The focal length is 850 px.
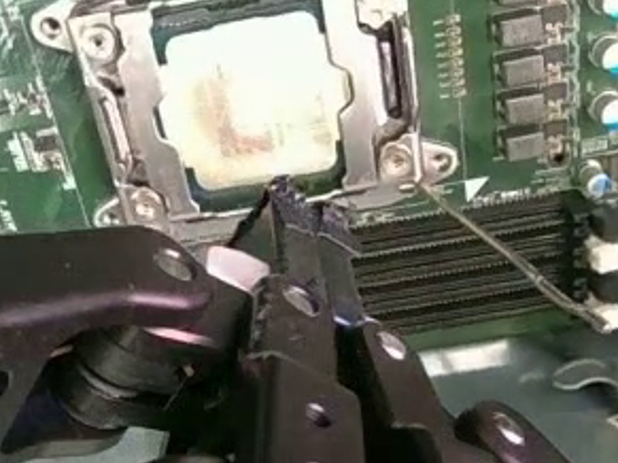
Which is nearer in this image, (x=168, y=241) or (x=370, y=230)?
(x=168, y=241)

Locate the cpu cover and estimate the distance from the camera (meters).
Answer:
[130, 124], 0.220 meters

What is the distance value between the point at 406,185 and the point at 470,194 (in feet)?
0.062

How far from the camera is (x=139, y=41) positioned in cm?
21.0

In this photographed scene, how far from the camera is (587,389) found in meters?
0.247

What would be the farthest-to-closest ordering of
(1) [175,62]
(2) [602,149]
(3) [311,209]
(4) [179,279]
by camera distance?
(2) [602,149], (1) [175,62], (3) [311,209], (4) [179,279]

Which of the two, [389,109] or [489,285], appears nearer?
[389,109]

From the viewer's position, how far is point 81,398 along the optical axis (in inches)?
4.05

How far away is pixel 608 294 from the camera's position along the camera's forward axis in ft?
0.787

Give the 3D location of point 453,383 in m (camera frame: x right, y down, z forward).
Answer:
(0.044, 0.046, 0.259)

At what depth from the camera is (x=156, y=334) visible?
10.4 cm

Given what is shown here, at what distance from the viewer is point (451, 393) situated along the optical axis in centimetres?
25.6

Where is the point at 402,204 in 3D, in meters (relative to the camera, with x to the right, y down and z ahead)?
(0.026, -0.007, 0.242)

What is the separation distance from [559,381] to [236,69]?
5.06 inches

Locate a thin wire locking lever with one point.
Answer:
[536, 277]

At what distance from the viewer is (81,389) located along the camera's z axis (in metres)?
0.103

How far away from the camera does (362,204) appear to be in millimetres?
240

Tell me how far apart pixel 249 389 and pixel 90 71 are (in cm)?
14.1
